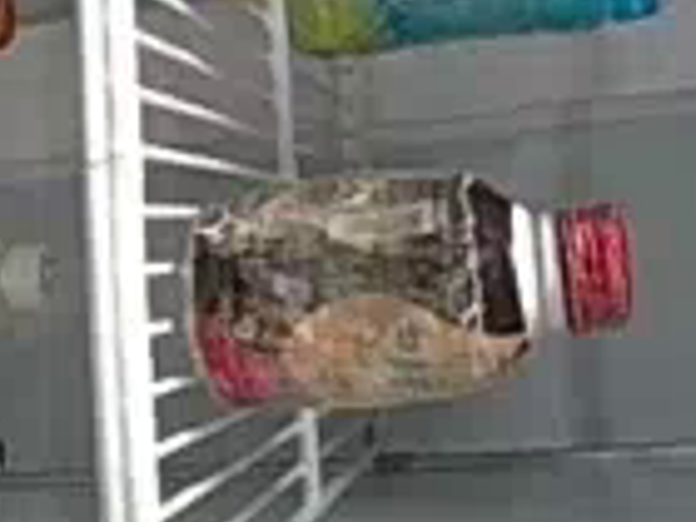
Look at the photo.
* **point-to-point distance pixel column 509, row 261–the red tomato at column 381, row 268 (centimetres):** Not visible.
* **pixel column 251, row 57 z distance from camera (centimetres):** 47.1
* **pixel column 609, row 67 → the red-capped dark plastic bottle at column 360, row 290 length (centimetres):** 34.1
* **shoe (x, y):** Not in frame.
* **pixel column 22, row 459 distance from viewpoint (centimetres):** 66.2
